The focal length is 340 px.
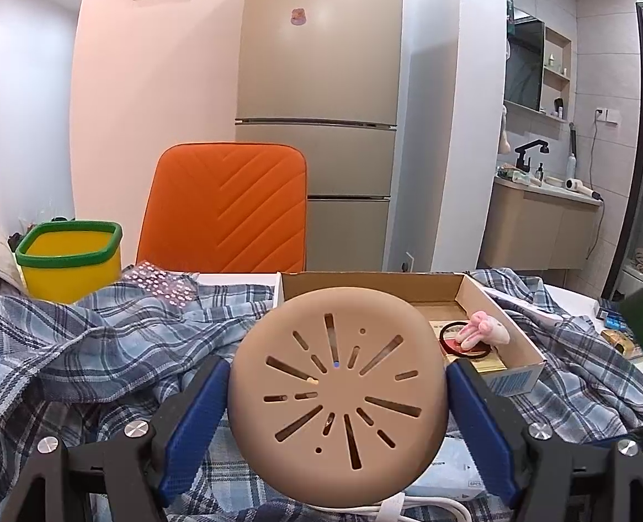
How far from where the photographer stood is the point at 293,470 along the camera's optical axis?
8.9 centimetres

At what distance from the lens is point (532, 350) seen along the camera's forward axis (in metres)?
0.273

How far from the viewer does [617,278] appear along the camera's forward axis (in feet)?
4.774

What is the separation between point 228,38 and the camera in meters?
1.248

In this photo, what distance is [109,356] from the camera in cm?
21.8

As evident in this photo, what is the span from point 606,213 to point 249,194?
197.9 centimetres

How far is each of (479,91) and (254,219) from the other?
41.06 inches

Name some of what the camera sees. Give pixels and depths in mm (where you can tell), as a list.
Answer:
- orange chair (227, 206): 646 mm
- plaid blanket (6, 355)

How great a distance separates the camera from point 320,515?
0.531ft

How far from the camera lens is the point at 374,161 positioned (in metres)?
1.077

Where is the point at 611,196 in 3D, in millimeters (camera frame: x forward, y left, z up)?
(1403, -1673, 391)

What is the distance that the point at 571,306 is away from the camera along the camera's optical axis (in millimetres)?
440

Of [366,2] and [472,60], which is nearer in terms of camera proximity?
[366,2]

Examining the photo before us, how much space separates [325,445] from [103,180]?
1.738m

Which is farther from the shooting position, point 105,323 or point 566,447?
point 105,323

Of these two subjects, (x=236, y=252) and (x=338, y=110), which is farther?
(x=338, y=110)

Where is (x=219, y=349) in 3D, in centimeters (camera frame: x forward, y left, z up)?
(31.6, 10.0, -8.6)

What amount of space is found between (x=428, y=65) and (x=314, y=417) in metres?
1.547
